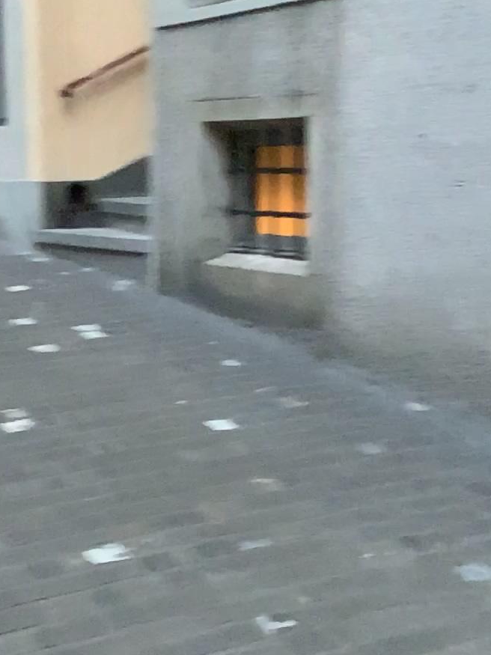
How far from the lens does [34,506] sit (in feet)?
11.6

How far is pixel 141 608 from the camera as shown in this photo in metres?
2.95

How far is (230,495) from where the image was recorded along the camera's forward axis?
3.67 meters

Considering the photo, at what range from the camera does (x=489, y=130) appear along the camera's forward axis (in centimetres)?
443

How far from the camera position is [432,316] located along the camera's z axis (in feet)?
15.6

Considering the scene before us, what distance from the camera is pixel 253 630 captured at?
9.43 feet

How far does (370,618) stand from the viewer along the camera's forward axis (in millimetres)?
2960

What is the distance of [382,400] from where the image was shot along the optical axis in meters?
4.67
